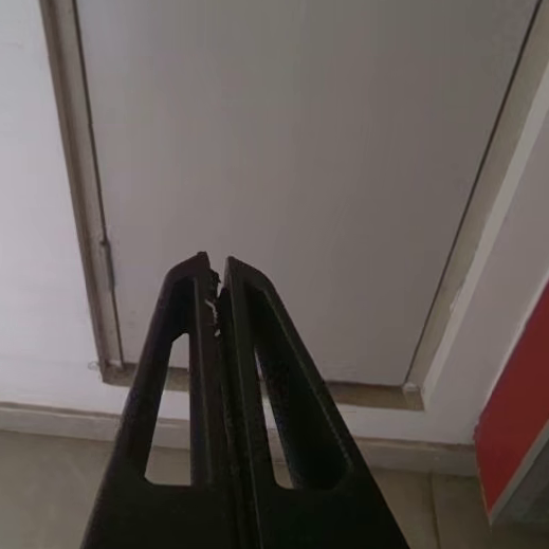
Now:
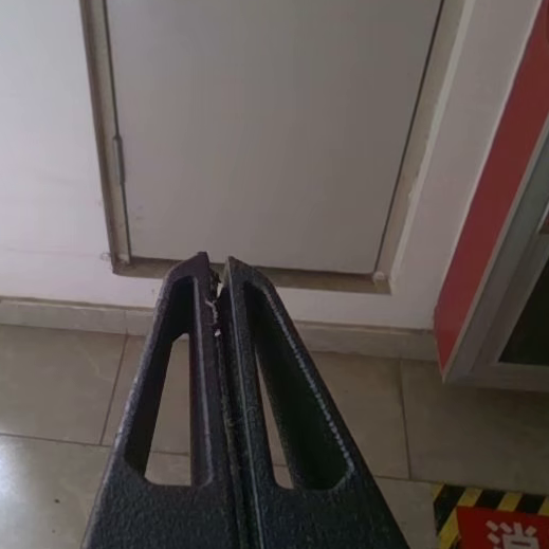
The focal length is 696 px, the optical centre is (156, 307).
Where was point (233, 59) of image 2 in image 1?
[243, 162]
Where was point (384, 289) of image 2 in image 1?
[416, 403]
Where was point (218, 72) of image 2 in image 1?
[225, 175]
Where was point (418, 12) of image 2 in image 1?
[473, 113]
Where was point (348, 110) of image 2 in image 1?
[382, 218]
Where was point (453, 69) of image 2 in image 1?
[514, 181]
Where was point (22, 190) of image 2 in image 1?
out of view
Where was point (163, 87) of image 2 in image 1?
[159, 189]
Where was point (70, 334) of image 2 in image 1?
[55, 441]
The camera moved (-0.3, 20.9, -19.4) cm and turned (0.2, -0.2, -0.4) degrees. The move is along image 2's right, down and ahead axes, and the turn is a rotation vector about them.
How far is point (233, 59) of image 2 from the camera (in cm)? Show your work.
In image 1: (243, 162)
Lens distortion: small
Without the rotation = (243, 162) rotated by (-0.2, 0.2, 0.4) degrees = (246, 165)
Shift in y = 165 - 59 = 106 px
Pixels from centre = 165 - 307 = -142 px
Depth = (focal length * move down - pixels from centre * move ahead) / shift = (696 * 20.9 - (-142) * (-19.4)) / 106 = (14546.4 - 2754.8) / 106 = 11791.6 / 106 = 111.2 cm
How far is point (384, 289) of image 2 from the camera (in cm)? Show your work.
In image 1: (416, 403)
Lens distortion: small
Without the rotation = (416, 403) rotated by (-0.2, 0.2, 0.4) degrees = (418, 407)
Shift in y = 407 - 289 = 118 px
Pixels from centre = 407 - 307 = 100 px
Depth = (focal length * move down - pixels from centre * move ahead) / shift = (696 * 20.9 - 100 * (-19.4)) / 118 = (14546.4 - (-1940)) / 118 = 16486.4 / 118 = 139.7 cm
